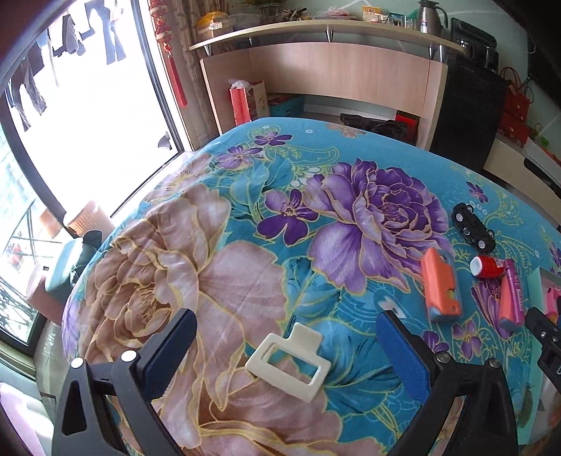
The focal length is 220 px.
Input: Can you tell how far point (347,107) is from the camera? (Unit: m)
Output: Approximately 1.288 m.
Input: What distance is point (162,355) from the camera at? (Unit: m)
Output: Approximately 0.069 m.
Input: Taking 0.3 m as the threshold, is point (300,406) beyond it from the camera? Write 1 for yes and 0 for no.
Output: 0
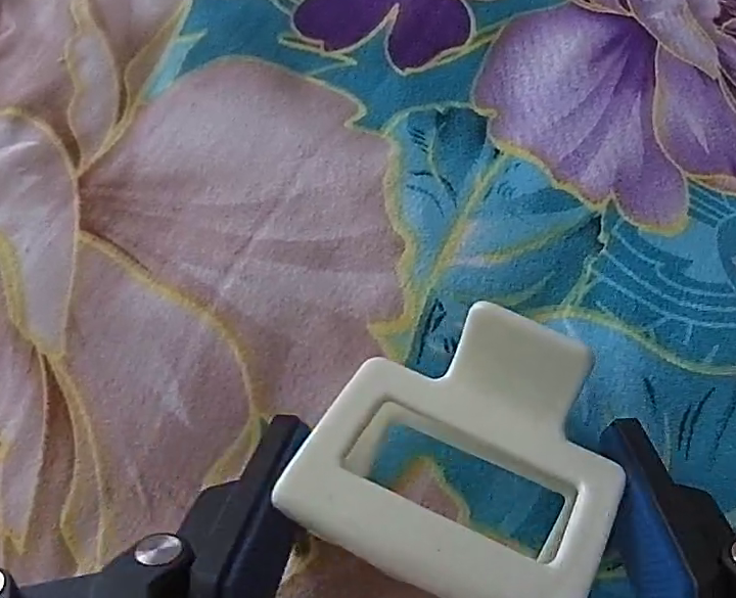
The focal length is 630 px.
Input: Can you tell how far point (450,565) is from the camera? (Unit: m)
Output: Approximately 0.085 m.
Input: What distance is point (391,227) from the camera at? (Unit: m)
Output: Approximately 0.144 m.
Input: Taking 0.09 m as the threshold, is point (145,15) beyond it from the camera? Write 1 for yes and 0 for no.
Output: 1
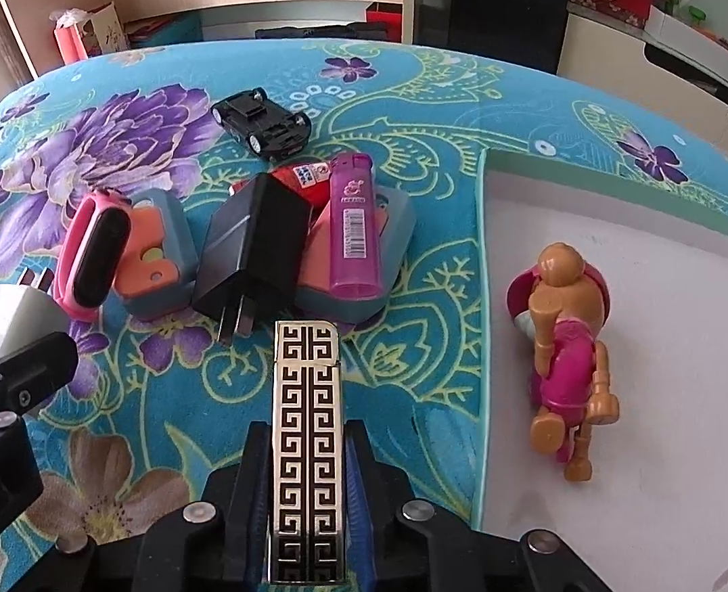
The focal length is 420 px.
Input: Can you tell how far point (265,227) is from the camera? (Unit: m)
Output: Approximately 0.149 m.
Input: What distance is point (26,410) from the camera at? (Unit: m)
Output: Approximately 0.085 m.
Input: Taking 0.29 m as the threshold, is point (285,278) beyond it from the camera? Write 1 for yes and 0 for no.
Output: 0
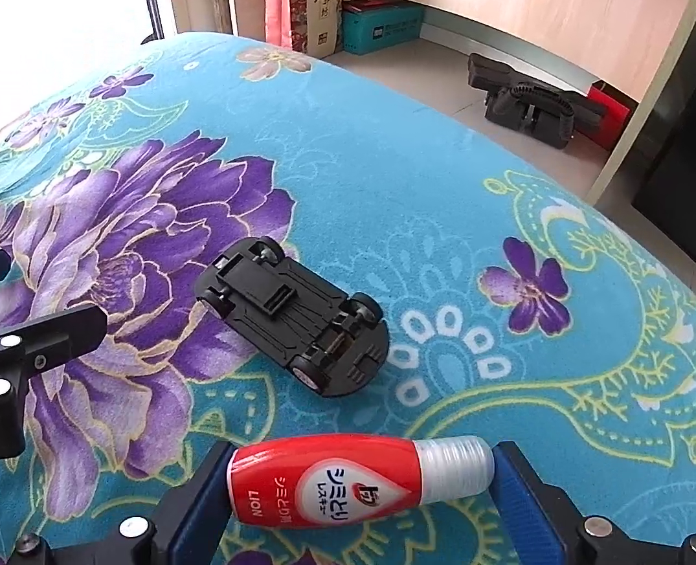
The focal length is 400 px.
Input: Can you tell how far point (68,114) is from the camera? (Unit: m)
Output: Approximately 0.266 m.
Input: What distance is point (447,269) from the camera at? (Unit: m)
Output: Approximately 0.164 m.
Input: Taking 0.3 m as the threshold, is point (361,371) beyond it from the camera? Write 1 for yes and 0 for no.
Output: 0
